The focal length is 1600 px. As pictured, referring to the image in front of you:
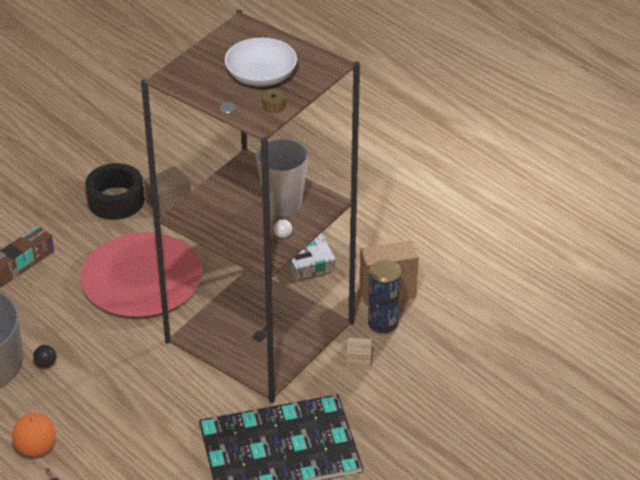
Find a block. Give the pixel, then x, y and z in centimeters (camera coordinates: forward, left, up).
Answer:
[358, 354], at (268.4, -6.4, -19.1)

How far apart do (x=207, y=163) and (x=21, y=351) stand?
1.958 ft

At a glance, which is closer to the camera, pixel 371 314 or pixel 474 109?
pixel 371 314

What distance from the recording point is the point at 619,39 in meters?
3.407

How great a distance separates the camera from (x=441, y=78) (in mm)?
3306

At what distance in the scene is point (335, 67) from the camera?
7.883ft

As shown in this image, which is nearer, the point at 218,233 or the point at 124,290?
the point at 218,233

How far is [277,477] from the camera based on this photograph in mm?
2522

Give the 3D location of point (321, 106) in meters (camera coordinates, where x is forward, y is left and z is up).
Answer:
(3.236, -0.003, 0.269)

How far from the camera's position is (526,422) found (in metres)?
2.623

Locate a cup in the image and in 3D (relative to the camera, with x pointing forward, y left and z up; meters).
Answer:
[285,175], at (2.497, 0.054, 0.100)

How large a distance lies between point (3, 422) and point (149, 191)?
568 mm

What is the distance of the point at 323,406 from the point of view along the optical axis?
2631mm

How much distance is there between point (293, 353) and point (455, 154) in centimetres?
61.9

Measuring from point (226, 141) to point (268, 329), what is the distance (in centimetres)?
71.2

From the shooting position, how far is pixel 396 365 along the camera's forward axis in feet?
8.910

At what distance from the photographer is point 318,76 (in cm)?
238.6

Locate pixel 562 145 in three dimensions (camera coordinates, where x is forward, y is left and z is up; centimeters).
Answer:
(314.7, -47.5, 18.5)
